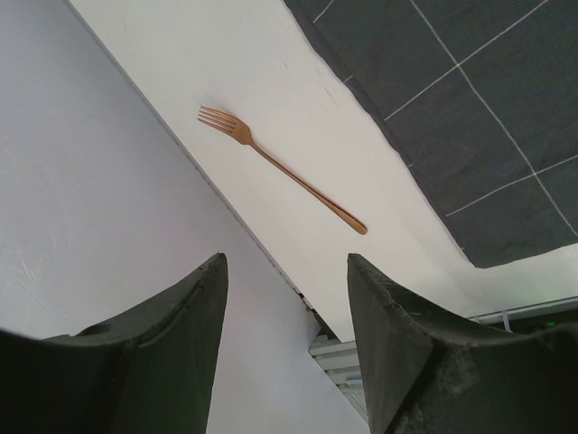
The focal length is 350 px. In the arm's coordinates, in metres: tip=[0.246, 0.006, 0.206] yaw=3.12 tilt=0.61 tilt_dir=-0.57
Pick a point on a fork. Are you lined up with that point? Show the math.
Fork: at (221, 121)
Going straight down, the gripper lands at: (406, 132)
Error right in the picture ~ -0.195 m
Error up in the picture ~ -0.020 m, after correcting for the viewing angle (in raw pixels, the point is above the landing spot)
Picture right, in the arm's axes = (cos(yaw), sin(yaw)) = (cos(3.12), sin(3.12)) = (-1.000, 0.022)
Picture up, in the arm's axes = (-sin(yaw), cos(yaw)) = (-0.022, -1.000)
Move = error right * picture right + error up * picture up = -0.195 * (-1.000, 0.022) + (-0.020) * (-0.022, -1.000) = (0.195, 0.016) m
Target = tip + move = (0.246, 0.006) + (0.195, 0.016) = (0.441, 0.022) m
Distance to move = sqrt(0.195**2 + 0.016**2) = 0.196 m
Lined up (within 0.02 m)? 0.196 >= 0.02, so no
